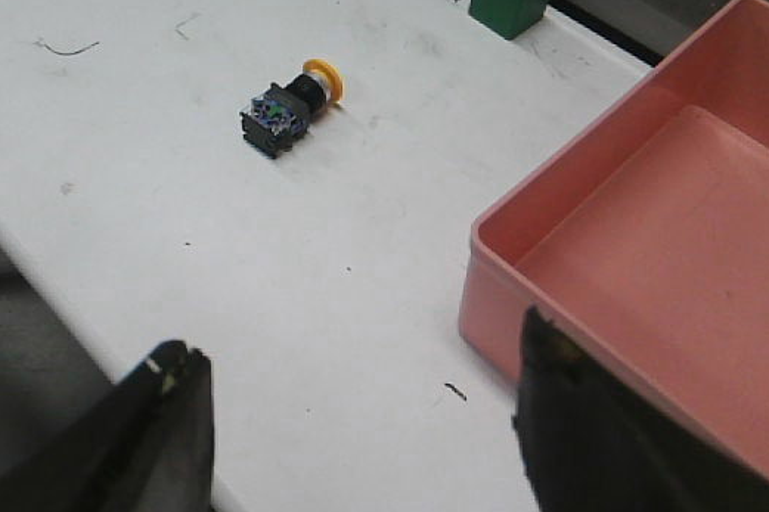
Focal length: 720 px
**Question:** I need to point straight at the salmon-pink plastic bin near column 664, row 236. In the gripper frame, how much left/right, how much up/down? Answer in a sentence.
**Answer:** You'd move 213 millimeters right and 136 millimeters down.

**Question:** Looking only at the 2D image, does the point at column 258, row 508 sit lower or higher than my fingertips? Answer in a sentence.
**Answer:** In the 2D image, the point at column 258, row 508 appears lower than the fingertips.

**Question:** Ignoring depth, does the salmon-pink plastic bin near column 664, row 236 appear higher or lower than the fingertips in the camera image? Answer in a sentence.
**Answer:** In the camera image, the salmon-pink plastic bin near column 664, row 236 appears higher than the fingertips.

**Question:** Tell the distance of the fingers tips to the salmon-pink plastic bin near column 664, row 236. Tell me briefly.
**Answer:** Something like 442 millimeters.

